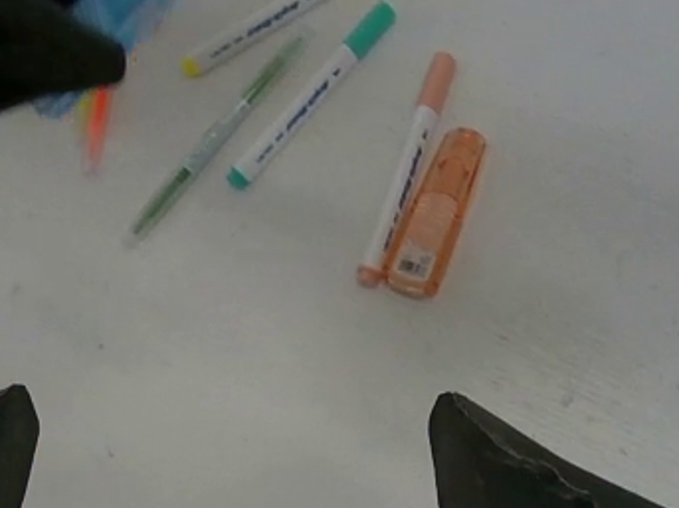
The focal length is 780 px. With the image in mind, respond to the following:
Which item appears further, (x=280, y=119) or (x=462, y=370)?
(x=280, y=119)

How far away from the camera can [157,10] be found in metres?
0.256

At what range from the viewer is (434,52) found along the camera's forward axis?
415mm

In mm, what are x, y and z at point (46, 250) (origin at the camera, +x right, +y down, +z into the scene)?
(-167, -2, 431)

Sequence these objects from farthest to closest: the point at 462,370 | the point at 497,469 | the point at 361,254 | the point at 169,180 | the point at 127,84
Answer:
the point at 127,84, the point at 169,180, the point at 361,254, the point at 462,370, the point at 497,469

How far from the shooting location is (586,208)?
0.376 m

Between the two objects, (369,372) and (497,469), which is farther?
(369,372)

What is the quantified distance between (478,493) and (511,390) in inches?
9.66

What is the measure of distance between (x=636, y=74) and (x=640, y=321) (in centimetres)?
12.0

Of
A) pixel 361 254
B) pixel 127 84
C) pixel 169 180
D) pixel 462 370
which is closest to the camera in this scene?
pixel 462 370

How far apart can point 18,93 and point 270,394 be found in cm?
20.0

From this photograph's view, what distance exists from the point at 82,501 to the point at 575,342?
0.841 ft

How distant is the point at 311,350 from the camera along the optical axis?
383mm

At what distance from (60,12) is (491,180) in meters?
0.227

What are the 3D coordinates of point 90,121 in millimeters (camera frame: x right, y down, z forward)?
(-145, -77, 446)

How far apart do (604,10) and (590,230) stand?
0.368 feet

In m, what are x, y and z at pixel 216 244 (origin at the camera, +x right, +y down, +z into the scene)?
(-0.065, -0.005, 0.409)

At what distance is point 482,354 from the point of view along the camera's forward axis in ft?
1.199

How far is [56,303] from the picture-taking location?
0.420 m

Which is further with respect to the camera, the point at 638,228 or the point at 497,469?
the point at 638,228

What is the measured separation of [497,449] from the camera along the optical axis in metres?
0.112

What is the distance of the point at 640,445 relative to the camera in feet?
1.119

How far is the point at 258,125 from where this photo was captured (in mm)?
425
